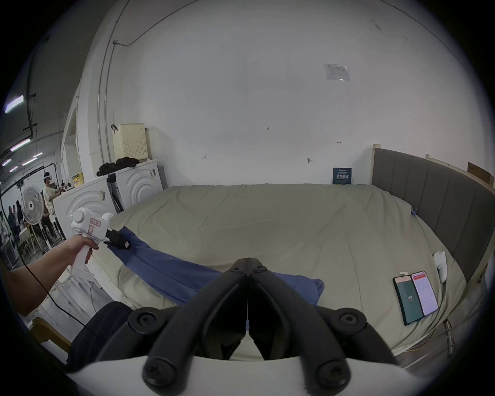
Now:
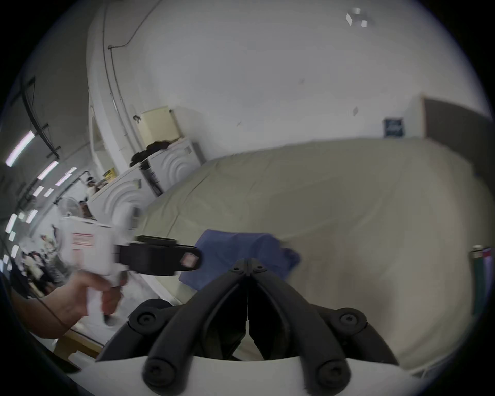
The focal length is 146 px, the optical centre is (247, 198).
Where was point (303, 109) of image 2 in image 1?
[262, 154]
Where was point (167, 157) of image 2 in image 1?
[133, 175]
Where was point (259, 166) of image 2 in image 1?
[215, 201]
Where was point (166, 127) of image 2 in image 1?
[138, 145]
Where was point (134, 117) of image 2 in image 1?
[112, 126]
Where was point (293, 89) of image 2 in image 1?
[257, 136]
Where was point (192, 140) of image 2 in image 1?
[158, 164]
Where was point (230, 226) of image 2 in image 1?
[184, 250]
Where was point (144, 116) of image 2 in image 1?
[121, 128]
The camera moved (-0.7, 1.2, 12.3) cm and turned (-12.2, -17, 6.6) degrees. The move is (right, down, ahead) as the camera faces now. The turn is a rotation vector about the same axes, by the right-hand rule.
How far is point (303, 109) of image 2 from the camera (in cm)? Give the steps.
In image 1: (262, 154)
Lens distortion: too large to triangulate
Depth ≈ 92.7 cm
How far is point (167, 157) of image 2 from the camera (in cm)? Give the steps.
In image 1: (133, 175)
Lens distortion: too large to triangulate
Depth ≈ 125.0 cm
